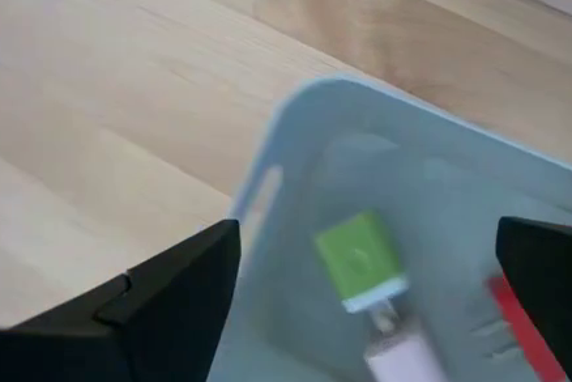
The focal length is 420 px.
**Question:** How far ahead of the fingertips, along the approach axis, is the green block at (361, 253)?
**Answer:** 68 millimeters.

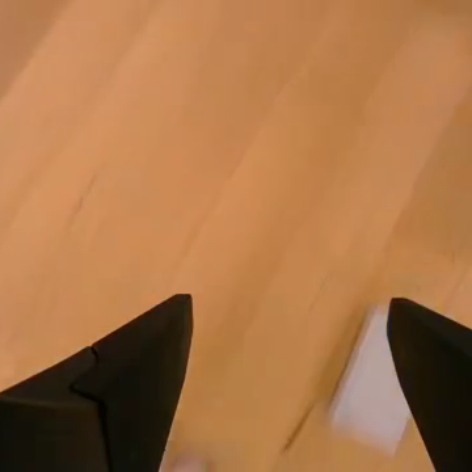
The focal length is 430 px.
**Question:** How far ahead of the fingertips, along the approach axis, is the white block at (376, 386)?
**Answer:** 77 millimeters.

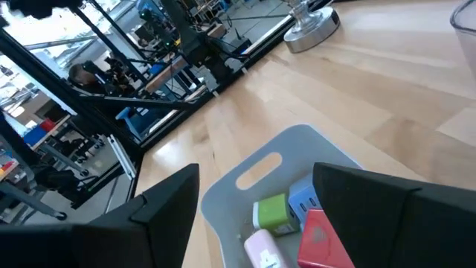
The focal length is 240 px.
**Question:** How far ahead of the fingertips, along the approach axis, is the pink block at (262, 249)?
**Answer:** 63 millimeters.

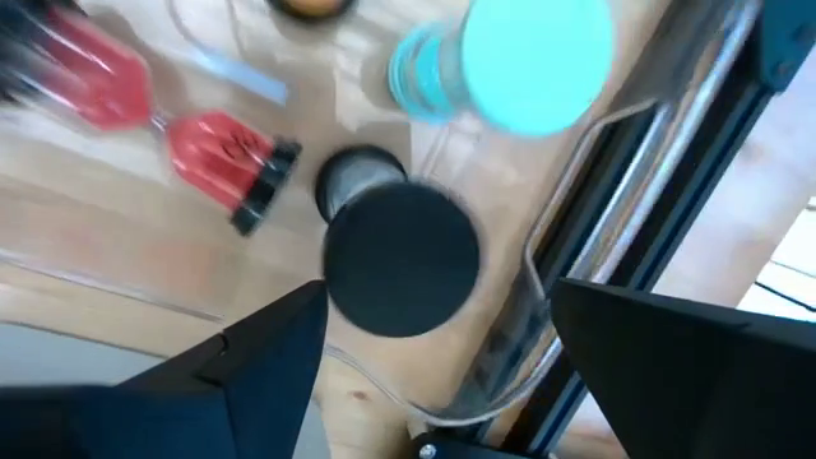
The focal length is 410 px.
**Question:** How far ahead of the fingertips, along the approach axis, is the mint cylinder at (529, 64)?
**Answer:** 18 millimeters.

